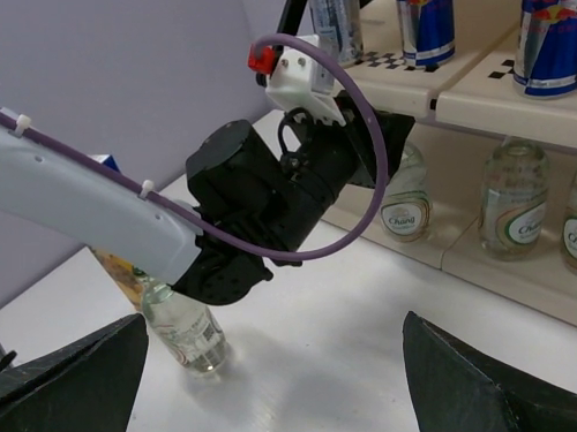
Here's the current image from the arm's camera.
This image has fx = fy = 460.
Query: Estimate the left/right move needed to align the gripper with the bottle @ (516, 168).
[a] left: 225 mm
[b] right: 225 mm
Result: [b] right: 225 mm
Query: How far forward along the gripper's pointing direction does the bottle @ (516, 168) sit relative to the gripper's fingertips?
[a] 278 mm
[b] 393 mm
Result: [a] 278 mm
